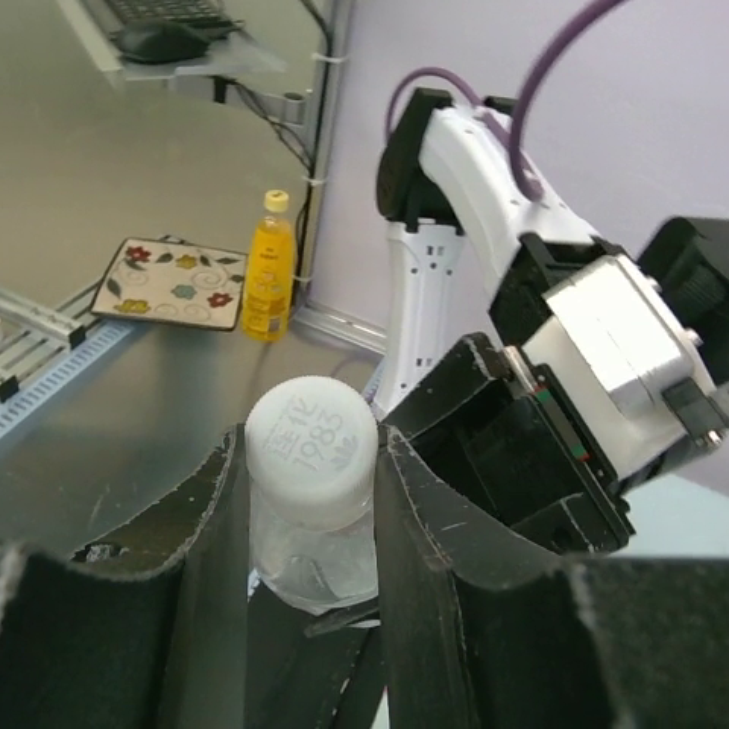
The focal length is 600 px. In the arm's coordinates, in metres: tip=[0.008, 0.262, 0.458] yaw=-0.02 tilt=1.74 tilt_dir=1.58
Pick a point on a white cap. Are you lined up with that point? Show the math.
White cap: pixel (310, 432)
Where the gripper would land if lowered straight down: (317, 435)
Error right in the picture ≈ -0.004 m
Error up in the picture ≈ -0.011 m
Picture right, in the arm's axes = (cos(yaw), sin(yaw)) = (cos(-0.02), sin(-0.02)) = (1.000, -0.020)
Picture up, in the arm's axes = (-sin(yaw), cos(yaw)) = (0.020, 1.000)
Move = error right × picture right + error up × picture up = -0.004 × (1.000, -0.020) + (-0.011) × (0.020, 1.000) = (-0.004, -0.011) m
Goal = tip + move = (0.008, 0.262) + (-0.004, -0.011) = (0.004, 0.251) m
Distance to move = √((-0.004)² + (-0.011)²) = 0.012 m
Lined up (within 0.02 m)? 0.012 < 0.02, so yes
